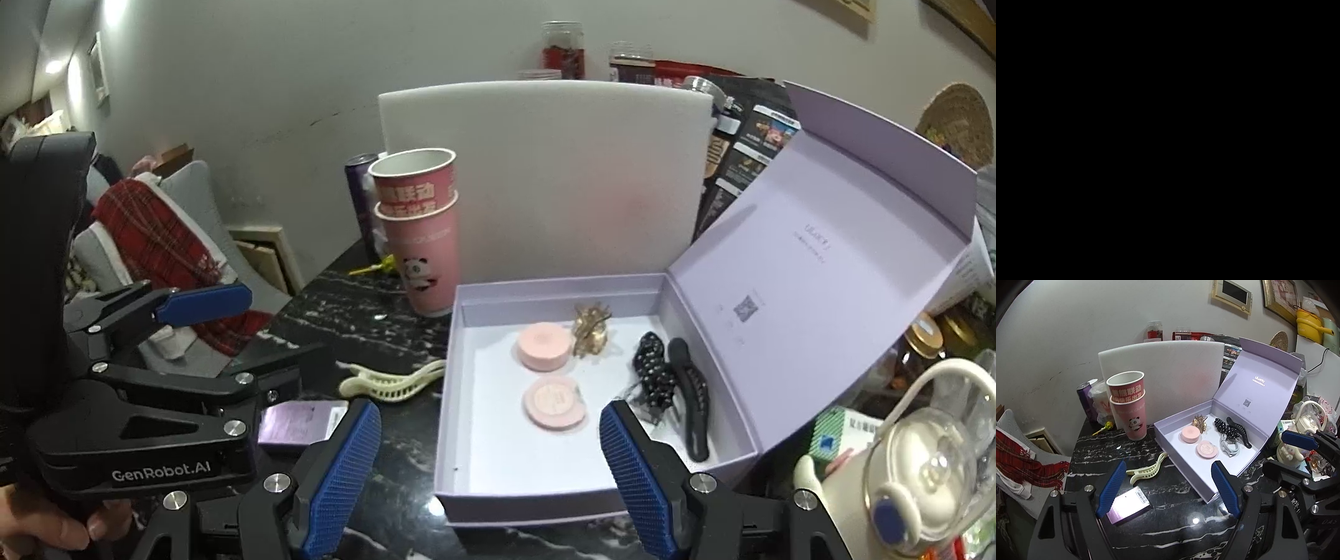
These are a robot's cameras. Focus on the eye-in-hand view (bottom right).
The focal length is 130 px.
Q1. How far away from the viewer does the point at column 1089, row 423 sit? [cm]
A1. About 43.8 centimeters.

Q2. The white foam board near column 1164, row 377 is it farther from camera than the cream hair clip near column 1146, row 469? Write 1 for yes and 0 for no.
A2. 1

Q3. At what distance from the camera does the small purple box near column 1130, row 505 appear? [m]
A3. About 0.216 meters.

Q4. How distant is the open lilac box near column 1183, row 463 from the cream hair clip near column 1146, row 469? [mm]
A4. About 83 millimeters.

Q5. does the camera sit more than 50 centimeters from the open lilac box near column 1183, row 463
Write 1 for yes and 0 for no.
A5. 0

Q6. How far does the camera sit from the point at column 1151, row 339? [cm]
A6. About 37.0 centimeters.

